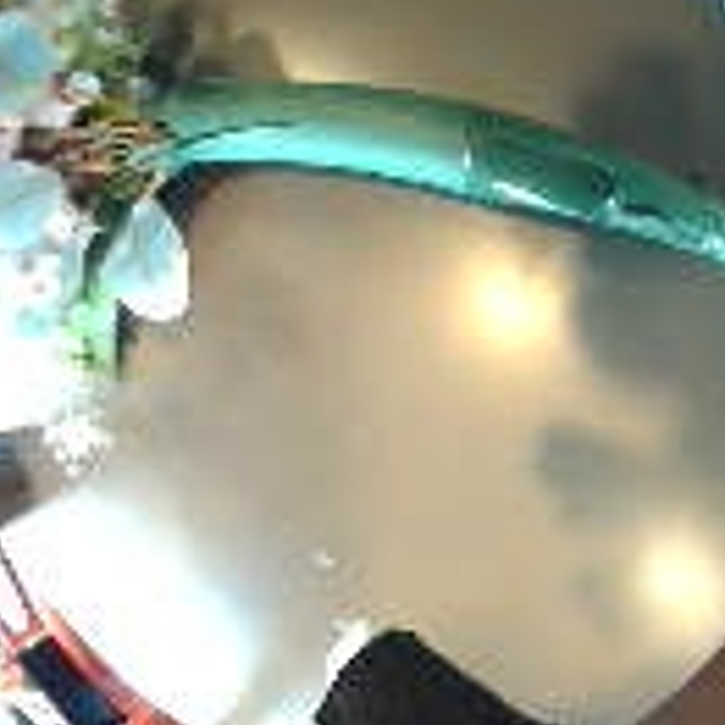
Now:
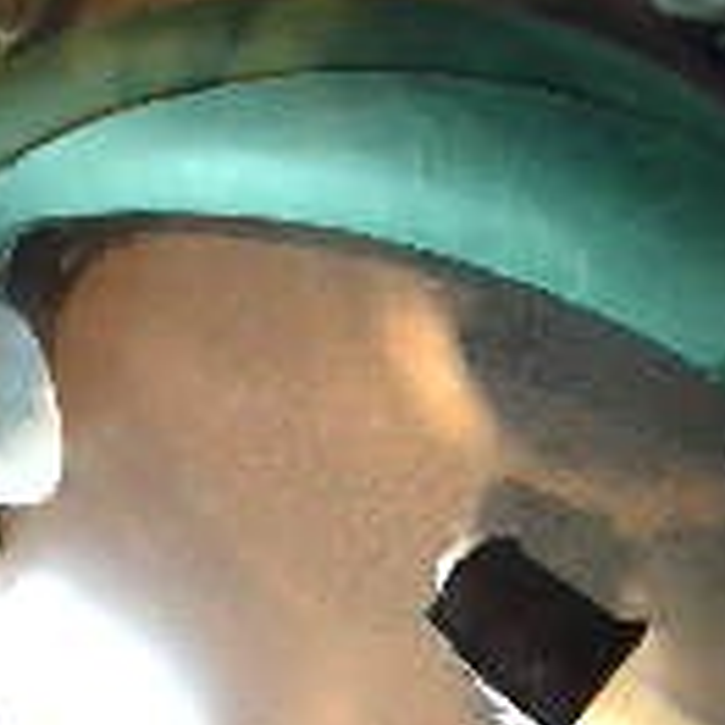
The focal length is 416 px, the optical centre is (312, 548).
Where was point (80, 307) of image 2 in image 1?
[211, 207]
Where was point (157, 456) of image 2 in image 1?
[258, 272]
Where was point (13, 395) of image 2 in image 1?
[161, 255]
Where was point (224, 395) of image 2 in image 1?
[296, 232]
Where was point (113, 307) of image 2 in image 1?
[233, 201]
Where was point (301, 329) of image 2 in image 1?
[332, 197]
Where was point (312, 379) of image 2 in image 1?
[338, 217]
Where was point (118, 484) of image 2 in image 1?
[232, 296]
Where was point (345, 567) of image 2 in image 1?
[360, 303]
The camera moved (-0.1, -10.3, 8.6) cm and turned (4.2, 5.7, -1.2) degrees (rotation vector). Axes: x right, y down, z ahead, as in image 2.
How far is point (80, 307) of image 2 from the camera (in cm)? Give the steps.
In image 1: (211, 207)
Lens distortion: too large to triangulate
Depth: about 10.2 cm
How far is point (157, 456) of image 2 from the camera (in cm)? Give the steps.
In image 1: (258, 272)
Lens distortion: too large to triangulate
Depth: about 11.0 cm
